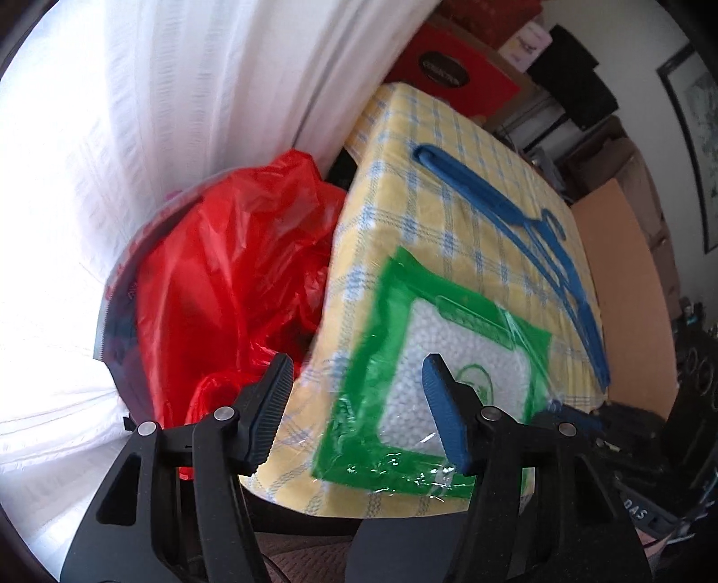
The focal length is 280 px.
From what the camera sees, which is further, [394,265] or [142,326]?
[142,326]

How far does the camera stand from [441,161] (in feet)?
0.652

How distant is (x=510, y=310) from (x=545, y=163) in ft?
3.626

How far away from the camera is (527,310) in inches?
7.61

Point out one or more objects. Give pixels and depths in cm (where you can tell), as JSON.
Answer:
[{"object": "red plastic bag", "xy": [234, 278], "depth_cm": 23.4}, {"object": "white curtain", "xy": [157, 112], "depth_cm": 15.3}, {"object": "brown board", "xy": [628, 287]}, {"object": "yellow checked table", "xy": [426, 213], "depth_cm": 18.1}]

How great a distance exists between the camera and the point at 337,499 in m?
0.100

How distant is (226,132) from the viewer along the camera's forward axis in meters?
0.270

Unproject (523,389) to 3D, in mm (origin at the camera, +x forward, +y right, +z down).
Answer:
(143, 104, 63)

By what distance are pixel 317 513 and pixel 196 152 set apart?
0.326 meters

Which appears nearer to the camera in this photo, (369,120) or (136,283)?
(136,283)

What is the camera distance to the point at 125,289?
0.213 metres

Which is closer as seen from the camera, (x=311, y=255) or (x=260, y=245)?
(x=260, y=245)

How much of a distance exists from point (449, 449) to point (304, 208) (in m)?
0.247

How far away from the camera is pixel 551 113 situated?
75.0 cm

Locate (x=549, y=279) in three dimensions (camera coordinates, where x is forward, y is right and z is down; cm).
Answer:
(21.8, 18.1, -1.0)

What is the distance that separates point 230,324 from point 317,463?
0.181 m

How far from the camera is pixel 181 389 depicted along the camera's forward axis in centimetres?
19.1

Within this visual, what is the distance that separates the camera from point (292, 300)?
0.284 m
